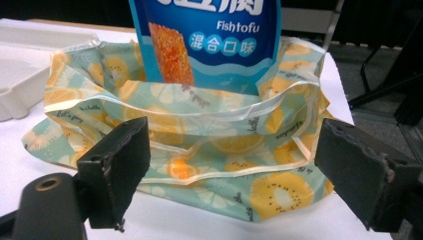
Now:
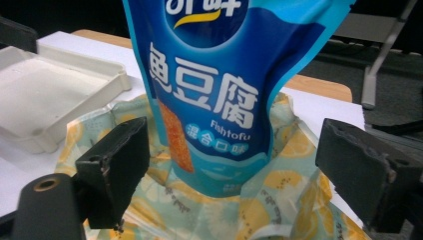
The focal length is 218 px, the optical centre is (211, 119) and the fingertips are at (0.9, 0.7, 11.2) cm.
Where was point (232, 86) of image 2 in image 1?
out of view
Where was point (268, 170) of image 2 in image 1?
[278, 63]
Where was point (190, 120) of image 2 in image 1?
[194, 28]
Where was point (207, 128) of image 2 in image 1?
[212, 33]
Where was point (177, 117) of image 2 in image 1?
[178, 32]
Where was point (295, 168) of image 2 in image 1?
[302, 59]
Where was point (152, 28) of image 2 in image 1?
out of view
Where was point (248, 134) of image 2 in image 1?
[258, 24]
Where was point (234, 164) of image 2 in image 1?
[242, 72]
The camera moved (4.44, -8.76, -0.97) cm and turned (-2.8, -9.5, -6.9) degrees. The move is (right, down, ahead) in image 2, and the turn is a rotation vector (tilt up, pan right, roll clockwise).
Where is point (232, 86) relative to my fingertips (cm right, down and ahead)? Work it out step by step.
In image 1: out of view, so can't triangulate
Depth ≈ 15.7 cm
Right of the camera = (x - centre x) × depth / focal length = (232 - 211) × 15.7 / 218 = 1.5 cm
Down from the camera = (y - centre y) × depth / focal length = (86 - 119) × 15.7 / 218 = -2.4 cm
Offset = (right, down, depth) - fingertips = (1.5, -2.4, 15.7) - (0.9, 0.7, 11.2) = (0.6, -3.1, 4.5) cm
Between the fingers? no
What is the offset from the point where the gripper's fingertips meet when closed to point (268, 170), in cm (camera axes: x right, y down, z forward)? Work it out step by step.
In image 1: (278, 63)
Lens distortion: small
With the camera's turn undone = (278, 63) rotated by (2.8, 9.5, 6.9) degrees = (329, 59)
Disparity in y = 59 - 170 = -111 px
Pixels from centre = 59 - 119 = -60 px
Depth = (focal length × move down - pixels from centre × move ahead) / disparity = (218 × (-8.76) - (-60) × (-0.97)) / (-111) = (-1909.68 - 58.2) / (-111) = -1967.88 / (-111) = 17.7 cm
Right of the camera = (x - centre x) × depth / focal length = (268 - 211) × 17.7 / 218 = 4.6 cm
Down from the camera = (y - centre y) × depth / focal length = (170 - 119) × 17.7 / 218 = 4.1 cm
Offset = (right, down, depth) - fingertips = (4.6, 4.1, 17.7) - (0.9, 0.7, 11.2) = (3.7, 3.4, 6.5) cm
Between the fingers? no
